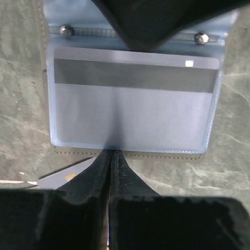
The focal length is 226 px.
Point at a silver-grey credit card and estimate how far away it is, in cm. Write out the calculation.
Location: (133, 104)
Edge pixels: (50, 95), (214, 107)
Size in pixels = √((214 − 50)² + (107 − 95)²) = 164 px
Physical size ≈ 9.4 cm
Distance = focal length × physical size ÷ size in pixels = 226 × 9.4 ÷ 164 = 13.0 cm
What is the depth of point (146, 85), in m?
0.12
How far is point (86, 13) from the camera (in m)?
0.11
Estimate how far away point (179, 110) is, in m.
0.13
